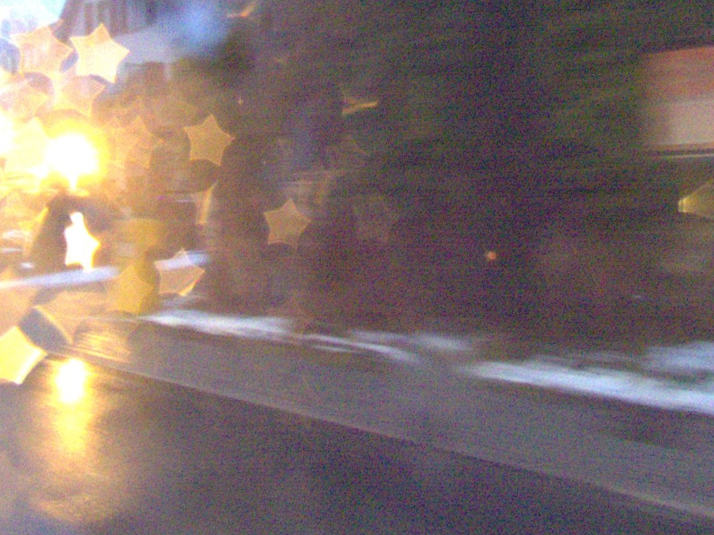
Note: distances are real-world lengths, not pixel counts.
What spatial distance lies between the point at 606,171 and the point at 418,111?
1.86m

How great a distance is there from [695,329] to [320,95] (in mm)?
4743

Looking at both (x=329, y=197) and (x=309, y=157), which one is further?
(x=309, y=157)

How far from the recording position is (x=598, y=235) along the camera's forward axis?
22.2 feet

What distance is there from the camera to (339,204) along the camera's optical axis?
777 cm

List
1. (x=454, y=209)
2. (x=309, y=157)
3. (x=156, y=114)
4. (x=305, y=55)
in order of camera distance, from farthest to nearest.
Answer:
1. (x=156, y=114)
2. (x=309, y=157)
3. (x=305, y=55)
4. (x=454, y=209)

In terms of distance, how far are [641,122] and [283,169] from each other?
4254 millimetres

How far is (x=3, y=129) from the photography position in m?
31.0

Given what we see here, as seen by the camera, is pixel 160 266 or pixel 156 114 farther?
pixel 156 114

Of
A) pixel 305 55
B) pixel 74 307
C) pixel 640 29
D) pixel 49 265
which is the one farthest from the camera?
pixel 49 265

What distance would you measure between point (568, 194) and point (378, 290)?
218cm

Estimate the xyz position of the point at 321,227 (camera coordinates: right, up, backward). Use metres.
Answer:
(-0.41, 0.45, -8.00)

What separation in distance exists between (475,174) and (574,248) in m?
1.43

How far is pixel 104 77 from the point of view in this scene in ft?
84.5

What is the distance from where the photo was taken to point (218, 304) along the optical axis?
866 centimetres

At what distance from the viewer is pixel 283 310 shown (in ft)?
27.8

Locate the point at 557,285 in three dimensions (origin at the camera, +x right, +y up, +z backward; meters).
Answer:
(1.86, -0.15, -6.67)

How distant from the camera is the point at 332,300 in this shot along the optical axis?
7451 millimetres

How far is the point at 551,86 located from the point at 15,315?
8265mm

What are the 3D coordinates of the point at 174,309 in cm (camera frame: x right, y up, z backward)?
(-234, -53, -894)

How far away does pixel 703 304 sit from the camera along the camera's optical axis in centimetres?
615

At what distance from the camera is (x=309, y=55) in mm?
8174

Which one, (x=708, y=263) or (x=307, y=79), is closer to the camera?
(x=708, y=263)
